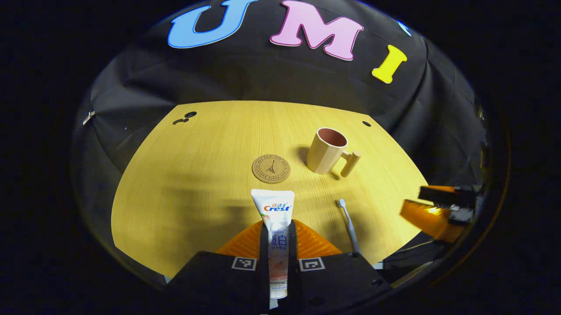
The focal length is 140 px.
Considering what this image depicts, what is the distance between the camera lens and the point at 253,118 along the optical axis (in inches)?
19.40

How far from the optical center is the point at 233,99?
564 millimetres

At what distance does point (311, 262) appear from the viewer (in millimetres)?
62

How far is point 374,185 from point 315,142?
9.38 inches

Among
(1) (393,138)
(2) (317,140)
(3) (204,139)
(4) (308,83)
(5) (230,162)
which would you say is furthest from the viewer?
(1) (393,138)

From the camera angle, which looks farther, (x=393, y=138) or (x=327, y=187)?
(x=393, y=138)

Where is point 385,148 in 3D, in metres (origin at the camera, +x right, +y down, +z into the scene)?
(0.462, -0.068, 0.492)

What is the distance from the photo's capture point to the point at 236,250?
0.078m

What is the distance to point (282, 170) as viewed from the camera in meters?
0.339

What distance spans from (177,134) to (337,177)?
52.7cm

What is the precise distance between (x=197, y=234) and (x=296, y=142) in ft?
1.243

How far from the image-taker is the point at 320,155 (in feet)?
1.010

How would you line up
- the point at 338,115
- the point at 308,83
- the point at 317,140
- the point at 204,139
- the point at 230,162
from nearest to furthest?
the point at 317,140 < the point at 230,162 < the point at 204,139 < the point at 308,83 < the point at 338,115

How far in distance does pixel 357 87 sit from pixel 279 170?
0.607 metres

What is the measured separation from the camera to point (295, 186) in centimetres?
31.4

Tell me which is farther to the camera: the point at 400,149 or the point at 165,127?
the point at 400,149

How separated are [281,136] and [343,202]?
0.937ft

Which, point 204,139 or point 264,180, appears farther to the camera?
point 204,139

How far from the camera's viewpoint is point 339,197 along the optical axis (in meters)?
0.303

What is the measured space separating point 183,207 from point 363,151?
57.5 cm

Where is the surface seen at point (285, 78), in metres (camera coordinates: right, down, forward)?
(0.020, -0.400, 0.498)

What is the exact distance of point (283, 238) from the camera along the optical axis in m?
0.110

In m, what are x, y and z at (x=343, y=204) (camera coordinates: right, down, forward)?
(0.143, 0.108, 0.281)
